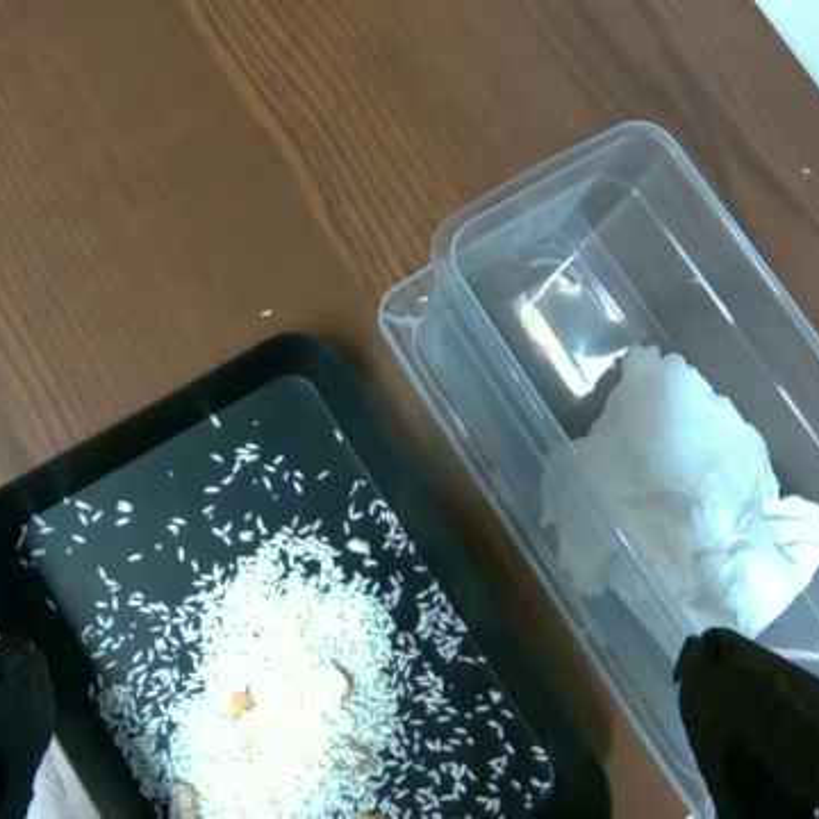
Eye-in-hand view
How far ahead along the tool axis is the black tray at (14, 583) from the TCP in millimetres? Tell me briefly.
202 mm more.
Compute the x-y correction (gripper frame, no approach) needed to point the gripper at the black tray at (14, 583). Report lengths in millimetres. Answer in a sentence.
Shift 161 mm to the left and 151 mm down.
